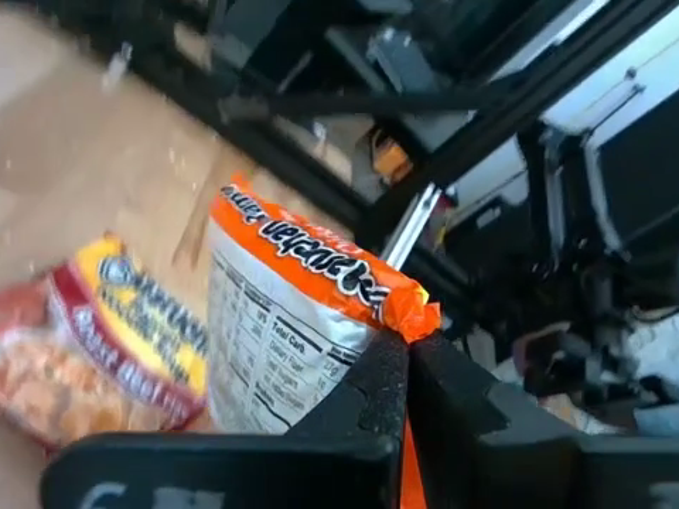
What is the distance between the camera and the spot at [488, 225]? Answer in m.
2.942 metres
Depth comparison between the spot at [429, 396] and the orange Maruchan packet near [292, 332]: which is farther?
the orange Maruchan packet near [292, 332]
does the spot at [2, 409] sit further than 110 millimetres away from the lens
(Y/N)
Y
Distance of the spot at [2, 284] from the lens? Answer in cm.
25.1 centimetres
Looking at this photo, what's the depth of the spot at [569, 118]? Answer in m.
2.753 metres
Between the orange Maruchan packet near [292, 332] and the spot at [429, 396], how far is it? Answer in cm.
5.1 centimetres
